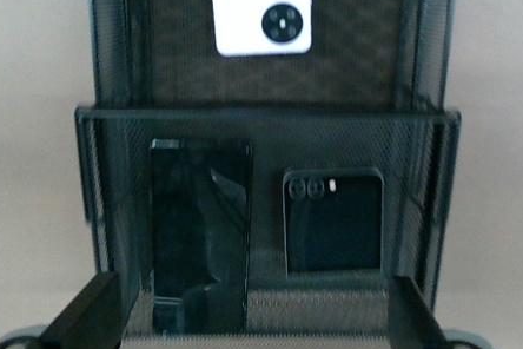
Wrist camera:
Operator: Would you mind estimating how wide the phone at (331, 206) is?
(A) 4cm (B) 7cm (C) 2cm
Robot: B
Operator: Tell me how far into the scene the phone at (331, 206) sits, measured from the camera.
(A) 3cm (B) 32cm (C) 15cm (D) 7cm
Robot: B
